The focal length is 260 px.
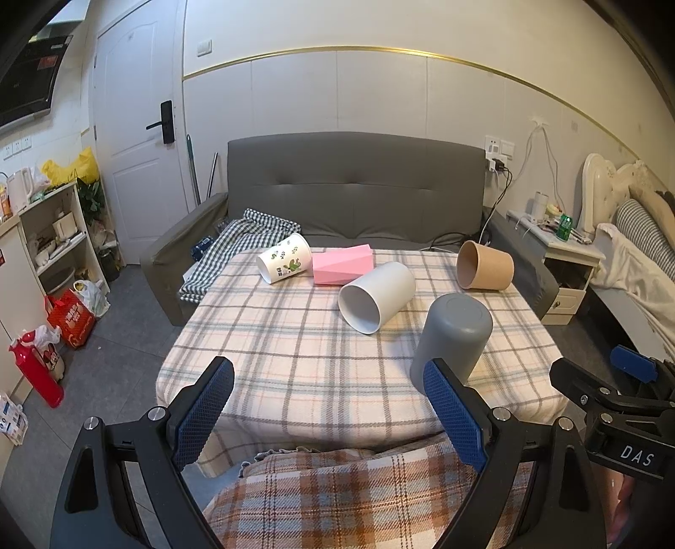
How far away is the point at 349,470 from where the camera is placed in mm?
164

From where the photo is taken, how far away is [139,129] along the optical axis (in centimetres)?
101.3

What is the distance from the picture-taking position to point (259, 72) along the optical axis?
852mm

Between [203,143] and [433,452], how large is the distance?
144.9cm

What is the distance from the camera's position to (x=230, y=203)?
1.106 meters

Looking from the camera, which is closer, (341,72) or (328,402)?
(328,402)

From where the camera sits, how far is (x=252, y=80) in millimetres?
875

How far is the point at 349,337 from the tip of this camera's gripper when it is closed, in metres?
0.212

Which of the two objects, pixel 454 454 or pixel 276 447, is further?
pixel 276 447

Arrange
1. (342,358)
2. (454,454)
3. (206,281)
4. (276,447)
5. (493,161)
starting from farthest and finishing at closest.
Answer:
(493,161)
(206,281)
(342,358)
(276,447)
(454,454)

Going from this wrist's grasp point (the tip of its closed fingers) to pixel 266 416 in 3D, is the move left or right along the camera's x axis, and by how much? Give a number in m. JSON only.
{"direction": "left", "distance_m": 0.063}

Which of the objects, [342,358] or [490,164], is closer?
[342,358]

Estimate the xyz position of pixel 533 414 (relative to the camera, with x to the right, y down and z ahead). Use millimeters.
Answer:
(258, 157, 218)

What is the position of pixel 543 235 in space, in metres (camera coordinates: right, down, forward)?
(0.904, -0.224, 0.791)

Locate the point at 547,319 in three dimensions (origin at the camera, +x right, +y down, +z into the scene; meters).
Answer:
(1.134, 0.160, 0.974)

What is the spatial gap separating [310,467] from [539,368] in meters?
0.326

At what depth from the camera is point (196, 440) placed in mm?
68

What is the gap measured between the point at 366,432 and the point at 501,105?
53.90 inches

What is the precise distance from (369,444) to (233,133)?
131.0 centimetres

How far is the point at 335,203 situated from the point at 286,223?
0.223m

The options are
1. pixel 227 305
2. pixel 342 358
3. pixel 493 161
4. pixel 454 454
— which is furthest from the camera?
pixel 493 161

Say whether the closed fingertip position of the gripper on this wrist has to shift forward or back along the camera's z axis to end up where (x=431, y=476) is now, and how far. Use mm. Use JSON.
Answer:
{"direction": "forward", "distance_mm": 20}

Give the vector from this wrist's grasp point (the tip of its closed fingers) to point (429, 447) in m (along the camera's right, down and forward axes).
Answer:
(0.085, 0.096, 0.043)

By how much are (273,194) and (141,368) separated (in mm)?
963

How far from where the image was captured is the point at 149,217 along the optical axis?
1.352 metres

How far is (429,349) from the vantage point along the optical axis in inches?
9.27

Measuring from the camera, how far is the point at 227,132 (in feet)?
3.385
